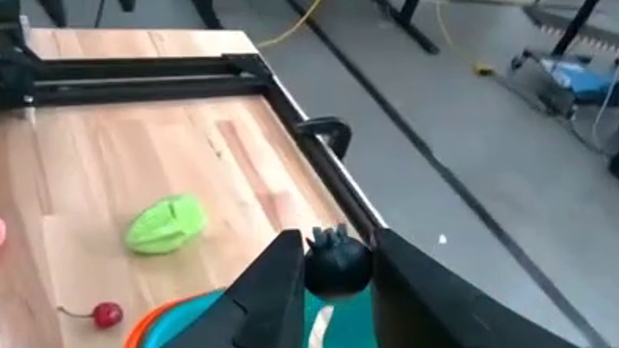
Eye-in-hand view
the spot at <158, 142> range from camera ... 60.1 centimeters
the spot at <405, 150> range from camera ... 235.2 centimeters
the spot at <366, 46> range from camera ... 302.8 centimeters
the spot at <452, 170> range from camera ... 235.0 centimeters
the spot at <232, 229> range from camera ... 53.9 centimeters
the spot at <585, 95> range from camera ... 318.1 centimeters
